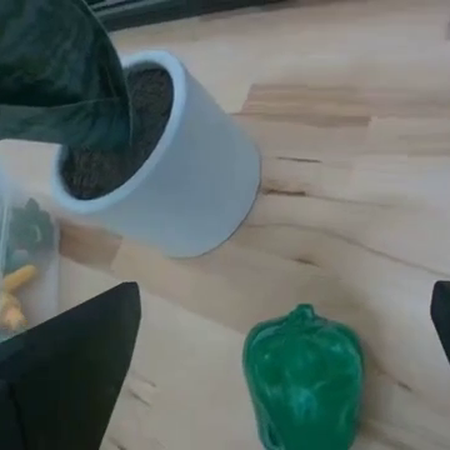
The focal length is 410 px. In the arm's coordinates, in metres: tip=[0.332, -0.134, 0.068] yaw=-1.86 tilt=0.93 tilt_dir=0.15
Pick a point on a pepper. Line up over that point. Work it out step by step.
Pepper: at (304, 373)
Spot straight below the gripper: (353, 335)
Gap right in the image ≈ -0.015 m
Gap up in the image ≈ -0.014 m
Image right, in the arm's axes = (cos(yaw), sin(yaw)) = (cos(-1.86), sin(-1.86)) = (-0.285, -0.958)
Image up, in the arm's axes = (-sin(yaw), cos(yaw)) = (0.958, -0.285)
Move = gap right * image right + gap up * image up = -0.015 * (-0.285, -0.958) + (-0.014) * (0.958, -0.285) = (-0.009, 0.018) m
Goal = tip + move = (0.332, -0.134) + (-0.009, 0.018) = (0.323, -0.116) m
Length of the move = sqrt((-0.009)^2 + 0.018^2) = 0.02012 m
Lined up before the move (within 0.02 m)? 0.02012 >= 0.02, so no
